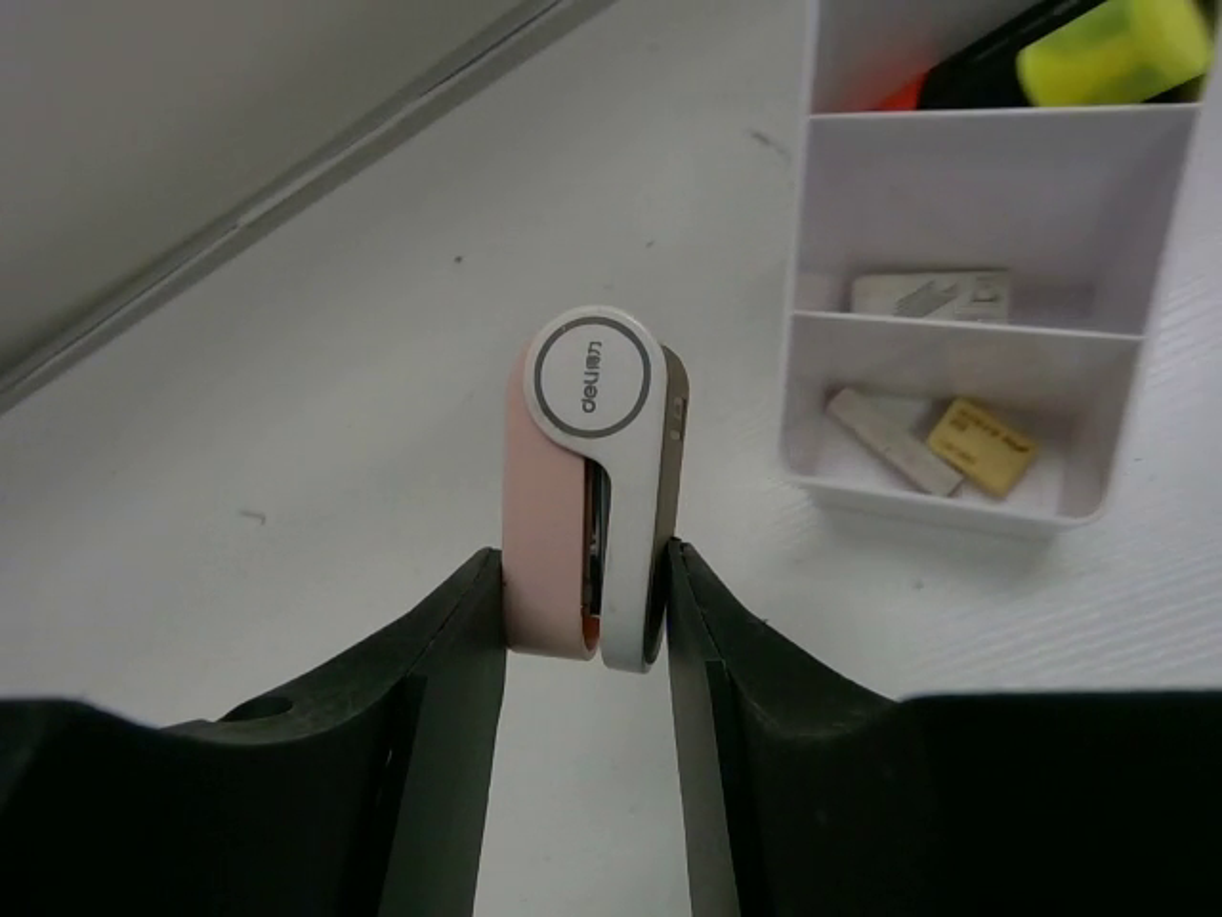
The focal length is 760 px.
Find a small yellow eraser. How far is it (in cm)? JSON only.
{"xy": [969, 438], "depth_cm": 27.2}
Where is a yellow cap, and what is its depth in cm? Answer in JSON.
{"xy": [1127, 52], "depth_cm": 17.5}
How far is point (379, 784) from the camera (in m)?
0.067
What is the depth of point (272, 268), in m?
0.448
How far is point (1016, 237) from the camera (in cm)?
25.1
